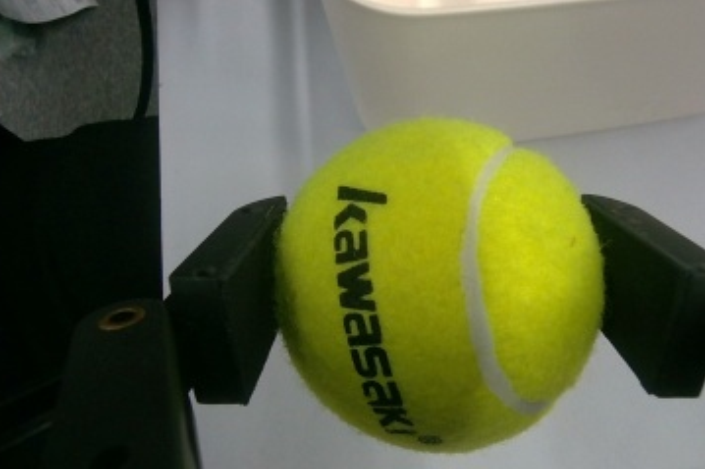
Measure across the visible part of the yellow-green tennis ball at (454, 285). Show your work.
Physical size ~ 6.3 cm
Opposite edges: (279, 285), (601, 285)
Size in the image = 601 - 279 = 322 px
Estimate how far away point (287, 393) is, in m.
0.246
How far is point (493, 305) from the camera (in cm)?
6.9
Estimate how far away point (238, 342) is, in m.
0.074
